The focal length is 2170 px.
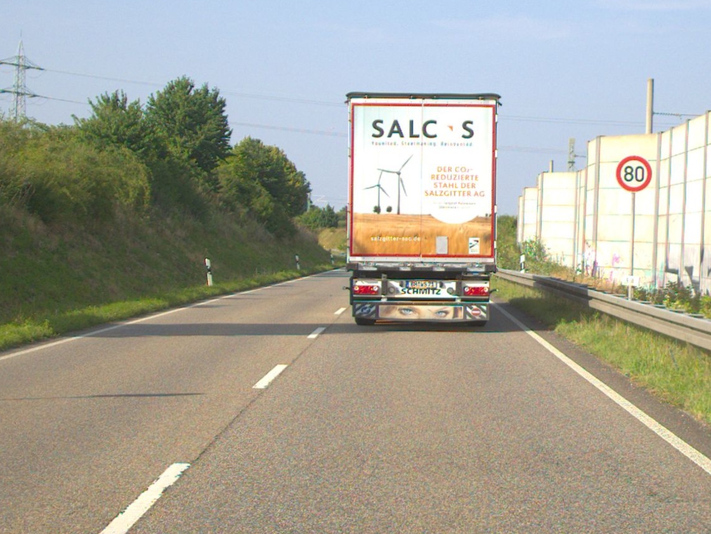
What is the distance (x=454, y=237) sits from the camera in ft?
118

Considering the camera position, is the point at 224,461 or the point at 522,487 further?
the point at 224,461

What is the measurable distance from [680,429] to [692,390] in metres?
3.43

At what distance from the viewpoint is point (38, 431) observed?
17.2 meters

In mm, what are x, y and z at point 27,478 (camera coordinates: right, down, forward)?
(-2094, 1338, 13960)

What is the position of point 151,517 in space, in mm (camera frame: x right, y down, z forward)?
(-1122, 1373, 12024)

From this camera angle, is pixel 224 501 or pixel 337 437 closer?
pixel 224 501

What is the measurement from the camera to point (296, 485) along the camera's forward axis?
13736 mm

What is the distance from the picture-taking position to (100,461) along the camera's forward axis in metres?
14.9

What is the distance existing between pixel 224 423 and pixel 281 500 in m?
5.23

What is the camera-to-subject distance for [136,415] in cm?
1882

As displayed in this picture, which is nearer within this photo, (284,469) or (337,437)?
(284,469)

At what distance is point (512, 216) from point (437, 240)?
4.52 feet

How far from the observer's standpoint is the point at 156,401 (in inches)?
806

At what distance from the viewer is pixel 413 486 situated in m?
13.6

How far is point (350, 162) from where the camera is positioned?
36080 mm

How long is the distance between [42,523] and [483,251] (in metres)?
24.7

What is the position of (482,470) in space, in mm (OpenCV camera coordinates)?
(851, 1350, 14473)

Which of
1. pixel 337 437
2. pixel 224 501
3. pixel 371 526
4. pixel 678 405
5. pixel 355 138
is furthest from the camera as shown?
pixel 355 138

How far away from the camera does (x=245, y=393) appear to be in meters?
21.6

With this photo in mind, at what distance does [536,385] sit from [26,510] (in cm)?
1158

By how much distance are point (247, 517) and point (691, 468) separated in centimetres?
400

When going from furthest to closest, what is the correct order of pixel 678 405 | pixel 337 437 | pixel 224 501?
pixel 678 405 → pixel 337 437 → pixel 224 501
